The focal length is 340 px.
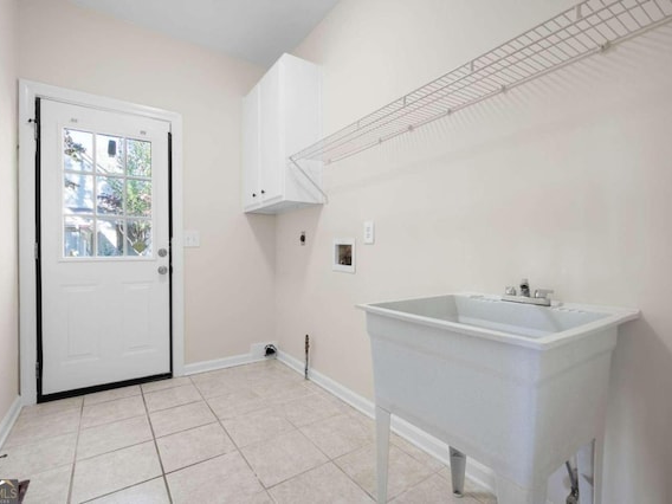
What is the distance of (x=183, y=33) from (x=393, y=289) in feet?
8.17

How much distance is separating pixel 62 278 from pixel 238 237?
1.26 m

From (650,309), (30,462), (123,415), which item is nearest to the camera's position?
(650,309)

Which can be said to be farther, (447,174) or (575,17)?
(447,174)

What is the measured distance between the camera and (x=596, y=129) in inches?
44.8

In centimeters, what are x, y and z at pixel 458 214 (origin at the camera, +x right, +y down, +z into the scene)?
(56, -17, 156)

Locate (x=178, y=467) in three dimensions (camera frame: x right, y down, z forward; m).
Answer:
(-0.72, 0.98, 1.51)

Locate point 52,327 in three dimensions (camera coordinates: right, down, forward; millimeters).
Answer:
(-1888, 499, 2169)

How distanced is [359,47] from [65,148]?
2064 millimetres

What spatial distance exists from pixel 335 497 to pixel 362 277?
3.70 feet

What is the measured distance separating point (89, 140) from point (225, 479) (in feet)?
7.66

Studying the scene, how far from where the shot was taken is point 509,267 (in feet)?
4.49

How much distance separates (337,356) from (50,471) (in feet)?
5.14

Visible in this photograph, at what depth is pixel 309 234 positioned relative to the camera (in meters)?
2.60

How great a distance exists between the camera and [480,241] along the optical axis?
57.9 inches

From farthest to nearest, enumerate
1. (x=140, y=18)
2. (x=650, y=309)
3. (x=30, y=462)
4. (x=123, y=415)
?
(x=140, y=18) > (x=123, y=415) > (x=30, y=462) > (x=650, y=309)

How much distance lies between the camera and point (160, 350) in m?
2.55

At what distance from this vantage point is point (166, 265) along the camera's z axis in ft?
8.42

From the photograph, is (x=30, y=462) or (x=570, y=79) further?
(x=30, y=462)

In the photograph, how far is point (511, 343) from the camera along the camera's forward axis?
0.80 meters

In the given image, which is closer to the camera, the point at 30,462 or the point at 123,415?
the point at 30,462

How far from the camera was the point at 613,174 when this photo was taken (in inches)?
43.4

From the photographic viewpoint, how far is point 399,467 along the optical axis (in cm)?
156
